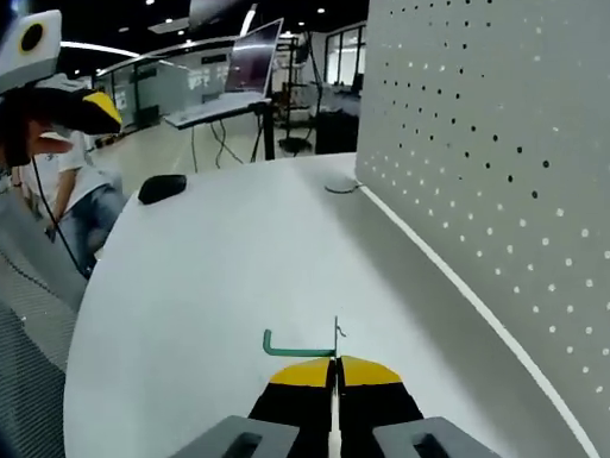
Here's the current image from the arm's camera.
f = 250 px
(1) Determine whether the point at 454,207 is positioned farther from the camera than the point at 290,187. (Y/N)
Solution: N.
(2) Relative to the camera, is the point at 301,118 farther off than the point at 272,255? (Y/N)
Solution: Y.
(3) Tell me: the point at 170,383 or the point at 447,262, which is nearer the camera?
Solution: point at 170,383
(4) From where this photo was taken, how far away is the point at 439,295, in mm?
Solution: 214
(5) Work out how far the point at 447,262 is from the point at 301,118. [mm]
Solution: 4542
